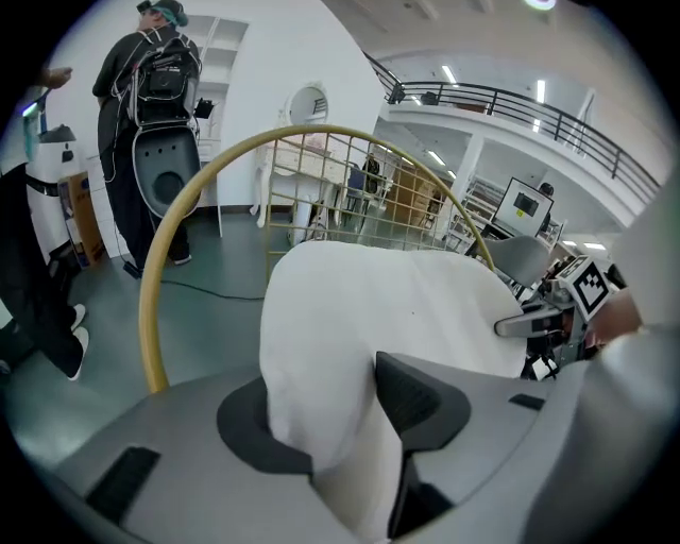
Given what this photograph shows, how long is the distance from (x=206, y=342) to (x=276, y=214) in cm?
164.5

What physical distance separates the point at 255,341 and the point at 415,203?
3.764 meters

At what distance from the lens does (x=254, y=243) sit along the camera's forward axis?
1.160 meters

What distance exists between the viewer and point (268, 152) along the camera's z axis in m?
1.053

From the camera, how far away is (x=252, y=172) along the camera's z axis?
1.355m

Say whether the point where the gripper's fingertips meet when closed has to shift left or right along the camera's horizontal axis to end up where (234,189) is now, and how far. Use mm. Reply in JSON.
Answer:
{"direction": "left", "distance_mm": 1099}

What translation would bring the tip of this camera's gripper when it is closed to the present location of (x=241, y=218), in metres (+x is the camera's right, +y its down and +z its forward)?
(-1.026, -0.625, 1.335)

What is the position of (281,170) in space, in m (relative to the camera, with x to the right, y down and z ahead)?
(-0.522, -0.900, 1.206)

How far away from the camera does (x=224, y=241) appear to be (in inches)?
42.06

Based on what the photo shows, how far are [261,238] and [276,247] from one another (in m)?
0.161

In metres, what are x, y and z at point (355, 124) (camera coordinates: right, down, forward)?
(0.178, -1.883, 1.588)

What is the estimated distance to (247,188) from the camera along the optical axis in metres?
1.425

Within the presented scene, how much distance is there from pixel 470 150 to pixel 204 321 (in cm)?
404.8

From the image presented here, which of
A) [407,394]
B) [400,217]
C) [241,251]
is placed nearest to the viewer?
[407,394]

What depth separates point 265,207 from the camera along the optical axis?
52.94 inches

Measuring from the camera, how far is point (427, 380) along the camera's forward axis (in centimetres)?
6.7

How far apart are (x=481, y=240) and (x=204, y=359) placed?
3.161 ft

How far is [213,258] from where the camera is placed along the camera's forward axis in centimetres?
89.2

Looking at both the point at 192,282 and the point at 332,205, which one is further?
the point at 332,205

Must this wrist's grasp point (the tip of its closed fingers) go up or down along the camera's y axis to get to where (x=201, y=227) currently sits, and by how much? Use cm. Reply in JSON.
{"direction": "up", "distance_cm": 46.5}

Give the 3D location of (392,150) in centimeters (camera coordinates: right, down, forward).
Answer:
(9.3, -22.6, 24.3)

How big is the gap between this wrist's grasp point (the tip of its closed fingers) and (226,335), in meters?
0.703

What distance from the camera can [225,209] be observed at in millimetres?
1422

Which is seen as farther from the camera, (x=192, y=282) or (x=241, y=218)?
(x=241, y=218)

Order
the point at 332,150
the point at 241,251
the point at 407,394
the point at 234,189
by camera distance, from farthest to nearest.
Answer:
the point at 332,150
the point at 234,189
the point at 241,251
the point at 407,394

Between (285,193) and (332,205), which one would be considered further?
(332,205)

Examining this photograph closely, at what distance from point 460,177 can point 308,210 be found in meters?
2.931
